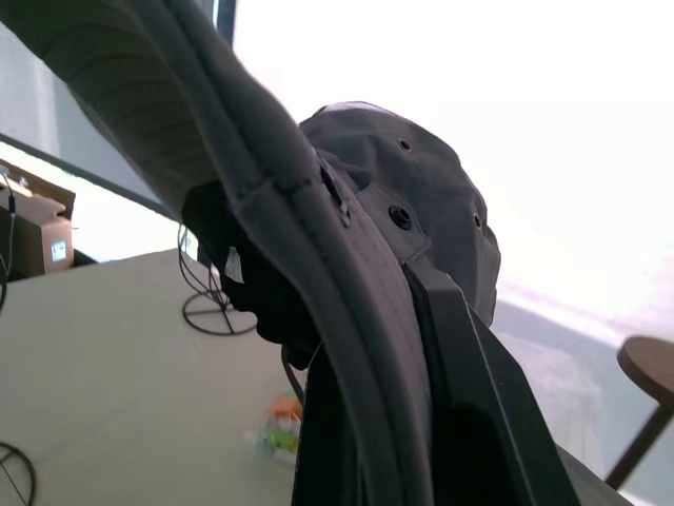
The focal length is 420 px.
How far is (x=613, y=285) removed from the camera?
65.4 centimetres

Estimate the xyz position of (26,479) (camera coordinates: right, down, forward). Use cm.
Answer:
(-28.8, 21.4, 38.8)

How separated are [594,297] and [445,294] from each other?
72.8 centimetres

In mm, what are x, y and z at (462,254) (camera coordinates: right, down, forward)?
(40, 1, 127)

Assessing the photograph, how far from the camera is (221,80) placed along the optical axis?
0.061 meters

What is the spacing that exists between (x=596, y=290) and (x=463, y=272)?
0.672 metres

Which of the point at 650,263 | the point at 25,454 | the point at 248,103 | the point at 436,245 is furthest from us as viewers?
the point at 650,263

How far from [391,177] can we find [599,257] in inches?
26.42

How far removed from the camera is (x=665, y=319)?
63.1 centimetres

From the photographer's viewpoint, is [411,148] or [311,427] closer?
[311,427]

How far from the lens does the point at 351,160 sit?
0.398 feet

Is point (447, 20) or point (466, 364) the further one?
point (447, 20)

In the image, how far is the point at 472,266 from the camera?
5.02 inches

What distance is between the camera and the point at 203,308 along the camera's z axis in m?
0.735

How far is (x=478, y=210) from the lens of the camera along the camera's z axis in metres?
0.136

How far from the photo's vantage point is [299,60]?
0.851 meters

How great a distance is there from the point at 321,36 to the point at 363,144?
31.32 inches

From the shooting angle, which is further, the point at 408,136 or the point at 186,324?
the point at 186,324

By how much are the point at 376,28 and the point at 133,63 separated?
783mm

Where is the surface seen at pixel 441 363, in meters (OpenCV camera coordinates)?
(0.017, 0.017, 0.064)

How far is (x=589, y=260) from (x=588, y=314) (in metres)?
0.093

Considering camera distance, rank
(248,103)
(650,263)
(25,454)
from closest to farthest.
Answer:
(248,103)
(25,454)
(650,263)

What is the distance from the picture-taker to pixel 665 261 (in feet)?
2.008
